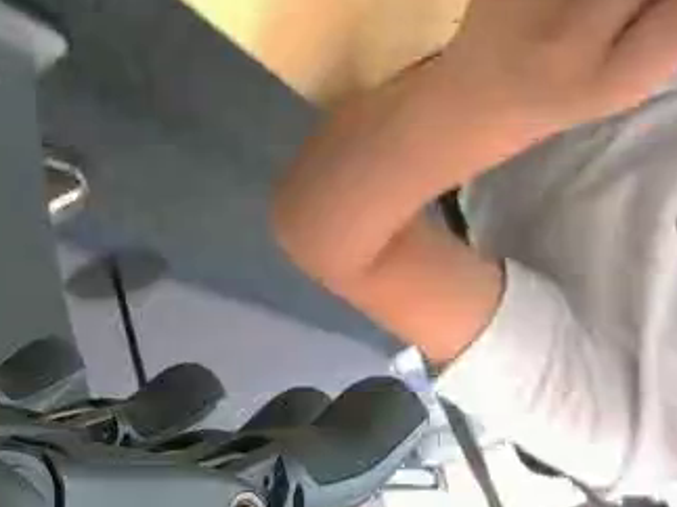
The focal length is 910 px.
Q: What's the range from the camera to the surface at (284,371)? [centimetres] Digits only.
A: 405.0
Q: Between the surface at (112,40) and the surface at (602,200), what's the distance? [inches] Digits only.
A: 43.5
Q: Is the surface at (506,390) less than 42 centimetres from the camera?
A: nope
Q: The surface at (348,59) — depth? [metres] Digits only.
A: 0.569
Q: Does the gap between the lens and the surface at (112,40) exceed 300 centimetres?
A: nope
